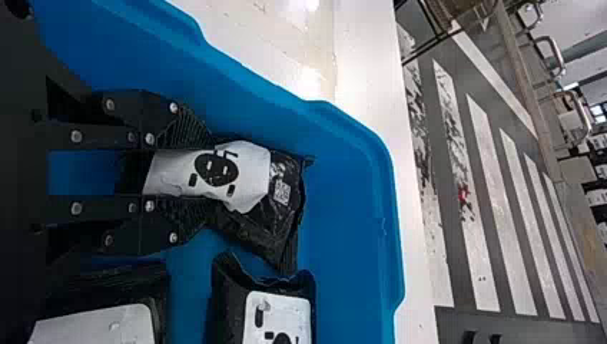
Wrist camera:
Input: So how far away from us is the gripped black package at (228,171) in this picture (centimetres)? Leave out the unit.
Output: 17.1
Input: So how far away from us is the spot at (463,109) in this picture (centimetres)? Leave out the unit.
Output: 278.9
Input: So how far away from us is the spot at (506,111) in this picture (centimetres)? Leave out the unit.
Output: 369.7
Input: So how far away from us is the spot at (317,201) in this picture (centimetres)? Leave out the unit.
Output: 24.3
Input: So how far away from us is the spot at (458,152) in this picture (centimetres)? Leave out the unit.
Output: 242.1
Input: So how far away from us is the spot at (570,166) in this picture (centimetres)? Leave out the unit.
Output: 483.5
